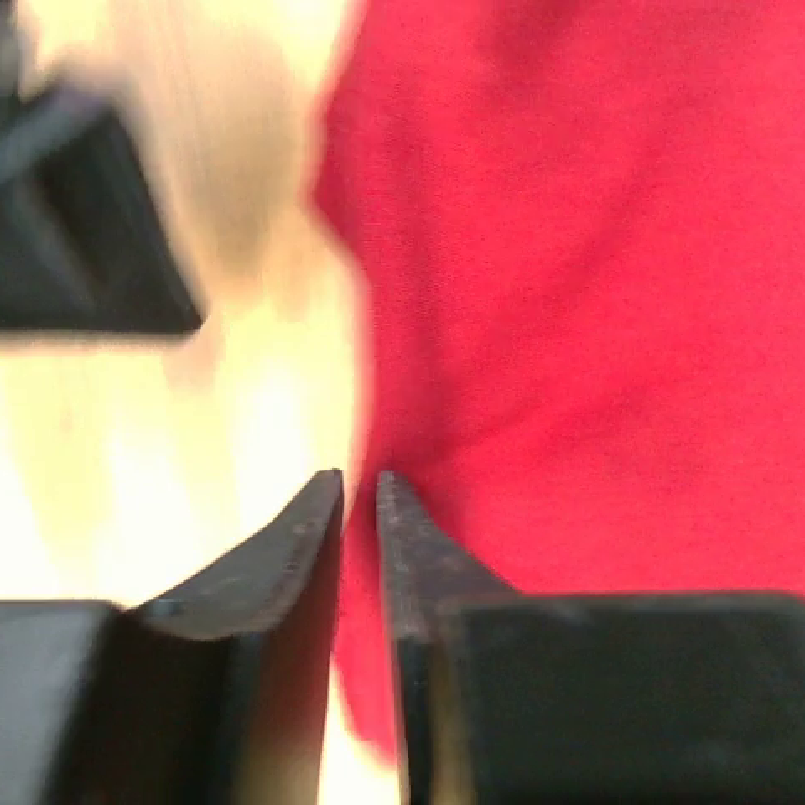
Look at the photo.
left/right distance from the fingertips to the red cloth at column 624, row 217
Close to 73 mm right.
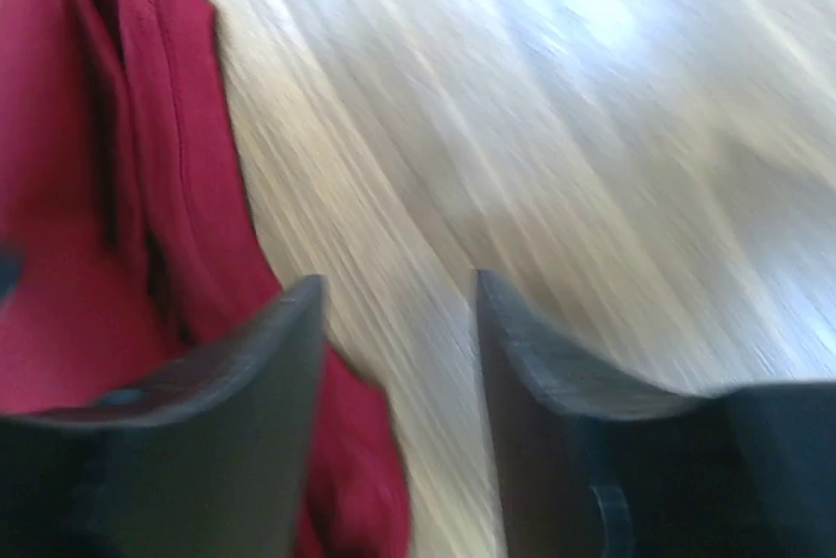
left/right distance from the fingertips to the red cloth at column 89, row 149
Close to 97 mm left.
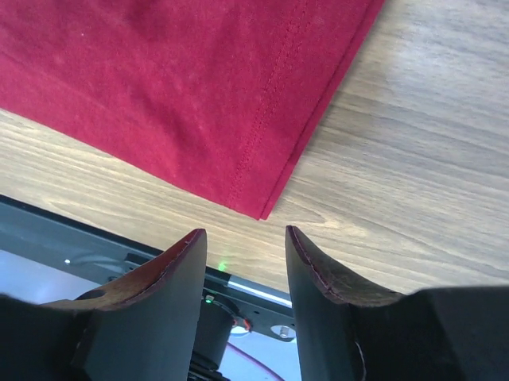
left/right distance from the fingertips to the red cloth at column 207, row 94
Close to 19 mm left.
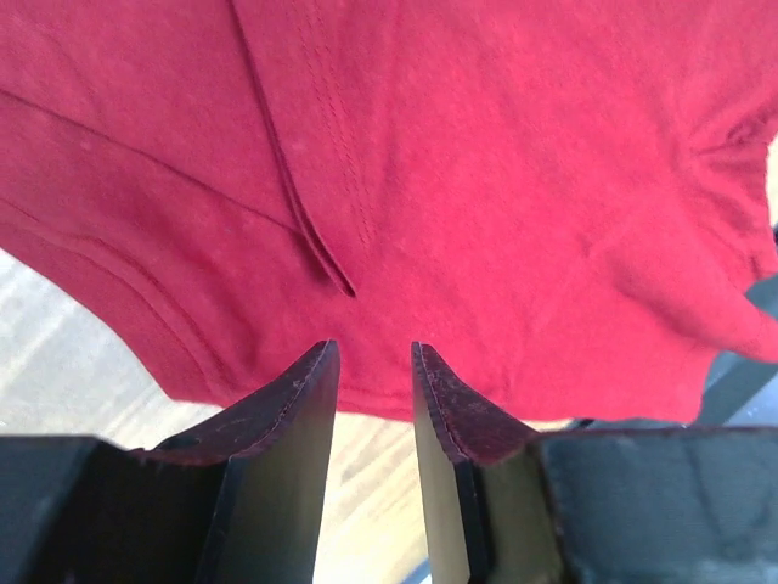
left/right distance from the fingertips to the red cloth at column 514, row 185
Close to 60 mm right.
